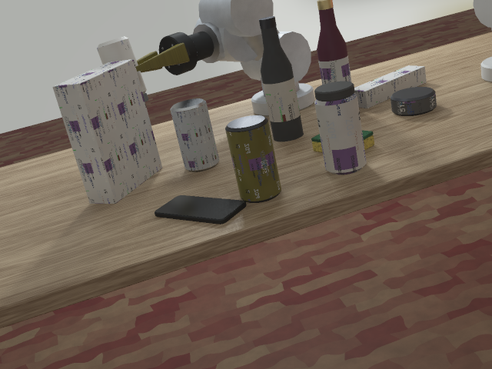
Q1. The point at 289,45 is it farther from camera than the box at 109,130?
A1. Yes

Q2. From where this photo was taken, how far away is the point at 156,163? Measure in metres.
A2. Approx. 1.2 metres

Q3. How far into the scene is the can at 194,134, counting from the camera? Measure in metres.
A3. Approx. 1.1 metres

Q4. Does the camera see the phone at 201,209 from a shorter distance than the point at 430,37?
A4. Yes

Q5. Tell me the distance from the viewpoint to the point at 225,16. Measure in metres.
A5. Approx. 1.3 metres

